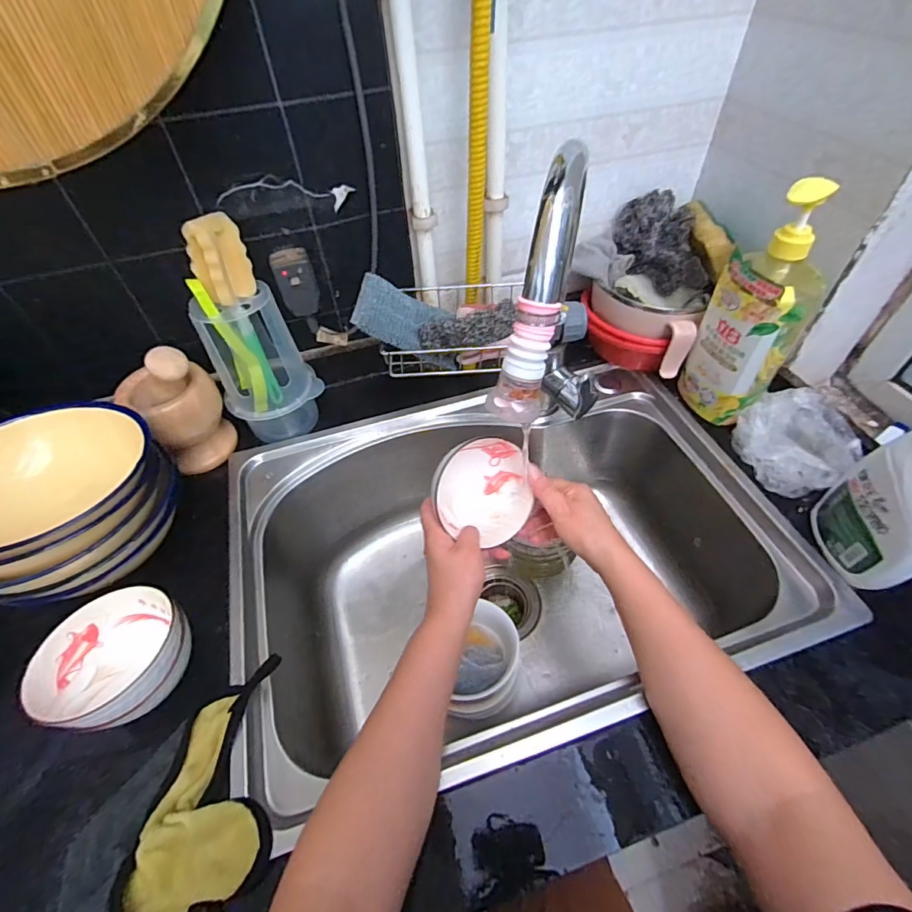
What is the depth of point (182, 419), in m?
0.509
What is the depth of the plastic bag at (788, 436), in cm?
53.9
